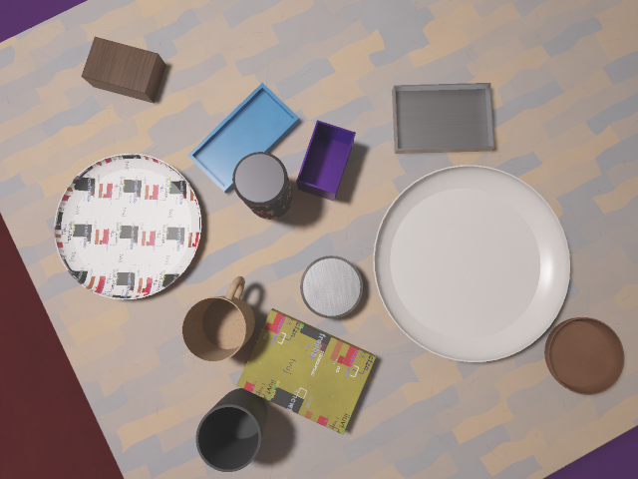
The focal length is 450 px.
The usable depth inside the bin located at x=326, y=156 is 5 cm.
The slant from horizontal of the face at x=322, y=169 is 0°.
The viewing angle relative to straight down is 5°.
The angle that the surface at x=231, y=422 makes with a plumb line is 90°.
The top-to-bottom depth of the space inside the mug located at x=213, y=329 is 9 cm.
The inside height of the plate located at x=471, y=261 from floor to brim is 3 cm.
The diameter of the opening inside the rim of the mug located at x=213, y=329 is 8 cm.
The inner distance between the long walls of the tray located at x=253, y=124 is 6 cm.
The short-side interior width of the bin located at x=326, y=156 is 5 cm.
